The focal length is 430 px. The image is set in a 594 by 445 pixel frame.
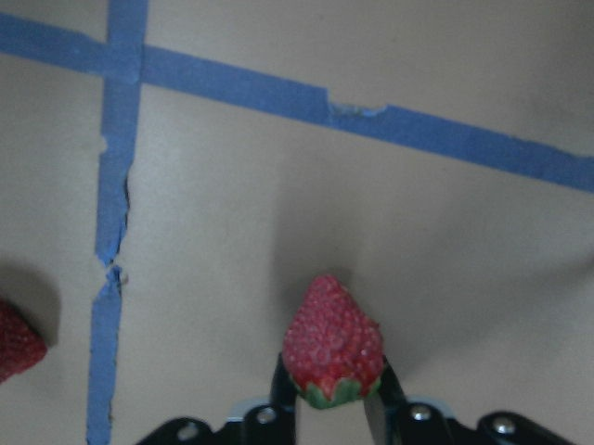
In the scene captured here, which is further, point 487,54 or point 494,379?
point 494,379

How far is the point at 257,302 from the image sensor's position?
0.464 ft

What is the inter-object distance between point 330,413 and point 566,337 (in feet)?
0.28

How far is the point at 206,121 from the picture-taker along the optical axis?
11.8cm

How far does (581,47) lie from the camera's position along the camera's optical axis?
0.353ft

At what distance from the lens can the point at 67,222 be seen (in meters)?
0.13

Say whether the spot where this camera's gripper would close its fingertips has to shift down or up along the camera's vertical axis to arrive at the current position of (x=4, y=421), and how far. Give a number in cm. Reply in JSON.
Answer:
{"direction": "down", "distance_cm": 2.0}

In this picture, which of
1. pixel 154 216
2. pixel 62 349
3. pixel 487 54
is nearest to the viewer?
pixel 487 54

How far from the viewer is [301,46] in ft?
0.36

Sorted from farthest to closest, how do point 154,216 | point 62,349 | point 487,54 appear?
point 62,349, point 154,216, point 487,54

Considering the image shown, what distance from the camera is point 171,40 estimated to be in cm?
11.0

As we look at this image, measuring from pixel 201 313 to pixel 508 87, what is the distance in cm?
11.3

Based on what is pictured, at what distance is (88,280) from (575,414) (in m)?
0.18

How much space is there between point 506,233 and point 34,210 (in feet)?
0.47

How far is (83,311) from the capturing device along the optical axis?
0.14 meters

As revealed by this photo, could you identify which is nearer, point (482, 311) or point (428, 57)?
point (428, 57)

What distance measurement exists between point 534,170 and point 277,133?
0.07 meters

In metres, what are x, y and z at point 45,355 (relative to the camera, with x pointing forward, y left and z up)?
(0.153, 0.090, -0.047)

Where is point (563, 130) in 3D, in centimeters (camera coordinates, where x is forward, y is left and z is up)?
(11.6, -7.2, 2.5)

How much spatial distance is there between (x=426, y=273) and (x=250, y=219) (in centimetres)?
5.8

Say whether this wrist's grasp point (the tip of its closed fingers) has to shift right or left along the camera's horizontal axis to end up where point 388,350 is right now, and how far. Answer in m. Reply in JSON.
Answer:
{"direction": "right", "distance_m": 0.019}

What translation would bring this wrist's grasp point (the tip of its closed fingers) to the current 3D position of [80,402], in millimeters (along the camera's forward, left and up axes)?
(2, 95, -10)

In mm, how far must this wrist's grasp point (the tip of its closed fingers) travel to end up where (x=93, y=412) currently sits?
92

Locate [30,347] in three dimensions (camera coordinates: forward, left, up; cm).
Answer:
(14.1, 8.8, -4.0)

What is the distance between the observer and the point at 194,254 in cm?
13.5

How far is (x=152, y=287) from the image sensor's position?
0.14m

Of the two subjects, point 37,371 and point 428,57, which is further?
point 37,371
